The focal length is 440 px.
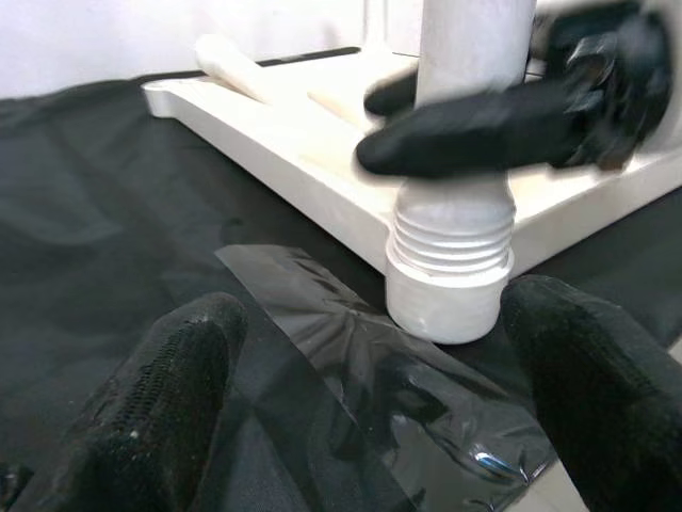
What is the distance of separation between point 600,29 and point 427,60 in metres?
0.054

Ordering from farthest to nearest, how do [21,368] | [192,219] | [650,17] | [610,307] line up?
[192,219] > [21,368] > [650,17] > [610,307]

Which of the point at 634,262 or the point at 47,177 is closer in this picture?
the point at 634,262

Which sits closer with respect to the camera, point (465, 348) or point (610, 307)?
point (610, 307)

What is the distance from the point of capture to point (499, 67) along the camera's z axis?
144 millimetres

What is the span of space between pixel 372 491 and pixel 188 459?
3.90 inches

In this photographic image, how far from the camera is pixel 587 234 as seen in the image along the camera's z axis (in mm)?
277

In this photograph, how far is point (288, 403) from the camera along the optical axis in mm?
176

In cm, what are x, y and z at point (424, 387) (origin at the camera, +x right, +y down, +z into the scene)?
(3.2, 5.6, 18.2)

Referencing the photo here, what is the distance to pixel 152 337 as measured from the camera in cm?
7.5

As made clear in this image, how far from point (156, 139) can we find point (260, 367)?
1.178 feet

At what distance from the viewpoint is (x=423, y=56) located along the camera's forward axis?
6.13 inches

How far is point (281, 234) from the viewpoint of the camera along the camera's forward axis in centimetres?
29.0

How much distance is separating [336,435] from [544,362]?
104mm

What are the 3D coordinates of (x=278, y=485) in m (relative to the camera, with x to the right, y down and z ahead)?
(-0.024, 0.080, 0.149)

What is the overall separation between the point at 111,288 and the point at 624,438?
0.816 feet

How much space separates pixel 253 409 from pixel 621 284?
211 millimetres

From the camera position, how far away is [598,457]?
2.65 inches

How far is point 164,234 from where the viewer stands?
291mm

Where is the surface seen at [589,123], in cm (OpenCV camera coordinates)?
(7.6, -4.1, 13.7)

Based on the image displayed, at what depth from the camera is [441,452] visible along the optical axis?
0.159 meters

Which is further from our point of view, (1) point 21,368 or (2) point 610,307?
(1) point 21,368

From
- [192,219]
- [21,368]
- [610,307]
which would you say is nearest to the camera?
[610,307]
